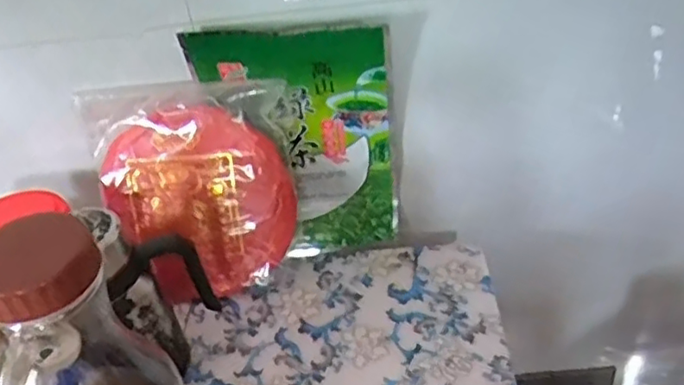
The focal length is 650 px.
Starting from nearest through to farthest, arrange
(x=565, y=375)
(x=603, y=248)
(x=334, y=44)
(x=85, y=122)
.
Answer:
(x=334, y=44), (x=85, y=122), (x=603, y=248), (x=565, y=375)

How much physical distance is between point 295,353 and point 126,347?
0.215 m

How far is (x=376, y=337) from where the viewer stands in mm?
588

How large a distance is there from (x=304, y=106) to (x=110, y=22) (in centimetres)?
18.1

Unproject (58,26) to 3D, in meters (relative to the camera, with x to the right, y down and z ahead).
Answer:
(-0.241, -0.141, 0.554)

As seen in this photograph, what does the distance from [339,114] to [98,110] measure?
0.221 meters

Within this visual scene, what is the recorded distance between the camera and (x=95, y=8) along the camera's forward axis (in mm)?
545

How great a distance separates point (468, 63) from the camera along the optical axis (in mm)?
585

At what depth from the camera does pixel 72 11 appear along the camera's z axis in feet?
1.795

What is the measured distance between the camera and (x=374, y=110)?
1.973 ft

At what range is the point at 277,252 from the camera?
0.629 m

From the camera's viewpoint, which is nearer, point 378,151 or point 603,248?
point 378,151

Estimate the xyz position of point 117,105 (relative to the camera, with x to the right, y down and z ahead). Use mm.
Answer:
(-203, -79, 593)

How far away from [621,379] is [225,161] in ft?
2.143

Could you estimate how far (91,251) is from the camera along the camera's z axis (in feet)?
1.143

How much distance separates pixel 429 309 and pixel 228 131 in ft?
0.809

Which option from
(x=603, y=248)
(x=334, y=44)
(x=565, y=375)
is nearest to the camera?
(x=334, y=44)

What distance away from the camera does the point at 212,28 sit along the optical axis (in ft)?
1.808

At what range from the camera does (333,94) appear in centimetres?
59.3

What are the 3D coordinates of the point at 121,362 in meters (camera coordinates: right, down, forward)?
(-0.134, 0.104, 0.397)

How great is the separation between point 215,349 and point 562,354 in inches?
21.80

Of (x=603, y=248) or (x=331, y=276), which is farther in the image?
(x=603, y=248)

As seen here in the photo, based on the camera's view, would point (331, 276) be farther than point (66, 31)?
Yes
